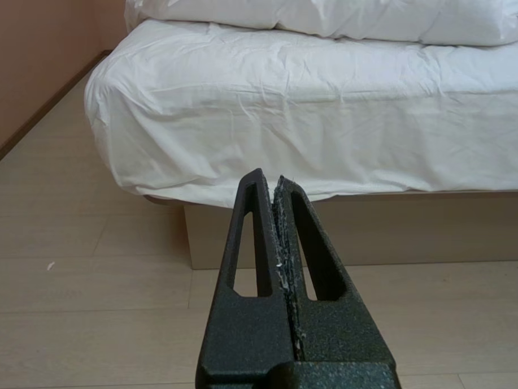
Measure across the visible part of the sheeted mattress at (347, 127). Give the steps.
Actual span ~ 34.4 cm
Edges: (345, 39), (349, 195)
Apparent span = sqrt((349 - 345)**2 + (195 - 39)**2) = 156 px
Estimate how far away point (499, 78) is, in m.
0.68
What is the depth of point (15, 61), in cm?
162.3
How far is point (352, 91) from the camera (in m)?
0.68
